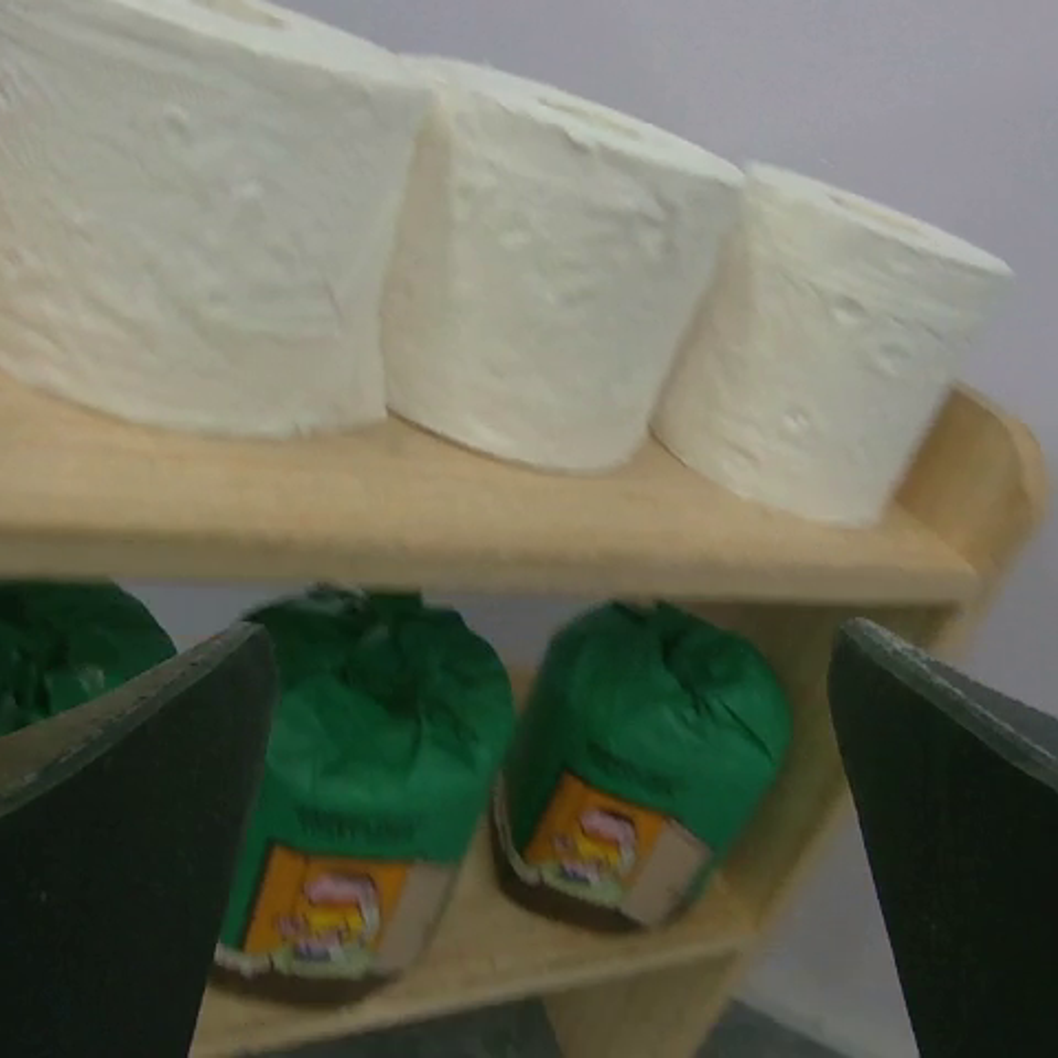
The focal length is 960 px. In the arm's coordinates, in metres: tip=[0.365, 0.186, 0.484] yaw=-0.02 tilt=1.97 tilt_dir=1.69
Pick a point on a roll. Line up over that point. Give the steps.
Roll: pixel (854, 303)
Going straight down, the gripper lands at: (468, 858)
Offset right in the picture ~ 0.088 m
Offset up in the picture ~ 0.184 m
Picture right, in the arm's axes = (cos(yaw), sin(yaw)) = (cos(-0.02), sin(-0.02)) = (1.000, -0.020)
Picture up, in the arm's axes = (-sin(yaw), cos(yaw)) = (0.020, 1.000)
Move = offset right * picture right + offset up * picture up = 0.088 * (1.000, -0.020) + 0.184 * (0.020, 1.000) = (0.092, 0.182) m
Target = tip + move = (0.365, 0.186) + (0.092, 0.182) = (0.457, 0.368) m
Distance to move = sqrt(0.092**2 + 0.182**2) = 0.204 m
Lined up before moving (within 0.02 m)? 0.204 >= 0.02, so no
